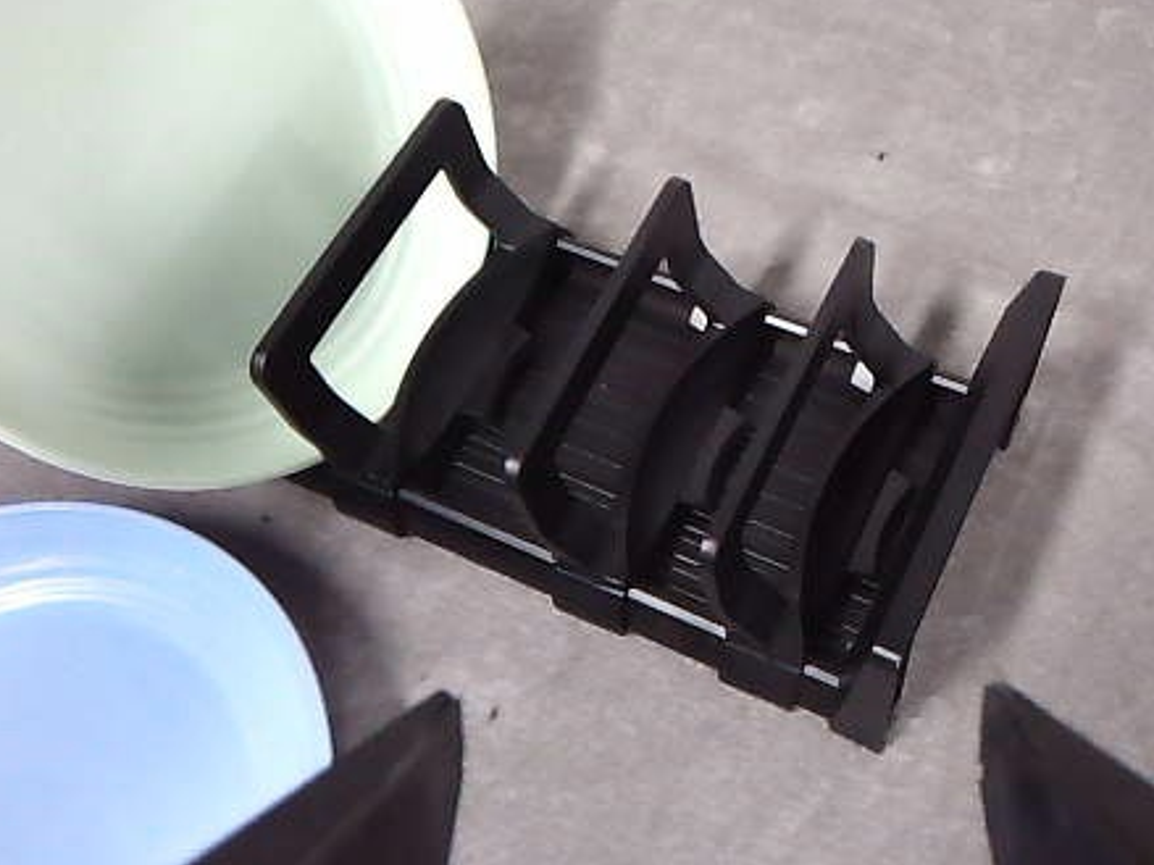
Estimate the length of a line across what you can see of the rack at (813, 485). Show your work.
Real size ≈ 18.6 cm
Edges: (329, 250), (965, 512)
Size in the image = sqrt((965 - 329)^2 + (512 - 250)^2) = 688 px
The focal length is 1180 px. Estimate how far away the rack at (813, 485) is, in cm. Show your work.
Depth = focal length * real size / size in the image = 1180 * 18.6 / 688 = 31.9 cm
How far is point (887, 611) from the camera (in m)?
0.274
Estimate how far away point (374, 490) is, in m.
0.360
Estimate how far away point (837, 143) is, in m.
0.437
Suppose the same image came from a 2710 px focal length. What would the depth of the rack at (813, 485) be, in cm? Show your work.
Depth = focal length * real size / size in the image = 2710 * 18.6 / 688 = 73.3 cm
